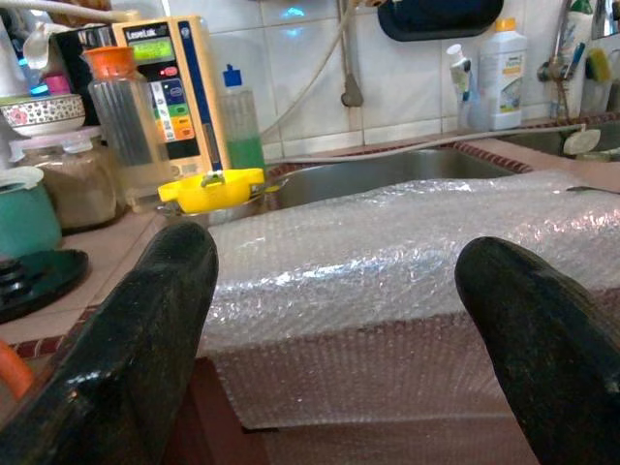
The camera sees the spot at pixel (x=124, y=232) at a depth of 57 centimeters.
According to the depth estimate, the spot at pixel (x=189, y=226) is 10 centimeters from the camera.
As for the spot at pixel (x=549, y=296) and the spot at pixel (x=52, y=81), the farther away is the spot at pixel (x=52, y=81).
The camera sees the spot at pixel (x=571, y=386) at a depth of 6 centimeters.
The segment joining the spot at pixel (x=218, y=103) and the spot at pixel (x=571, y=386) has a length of 69 centimeters.
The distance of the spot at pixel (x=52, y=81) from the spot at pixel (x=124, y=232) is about 33 centimeters.
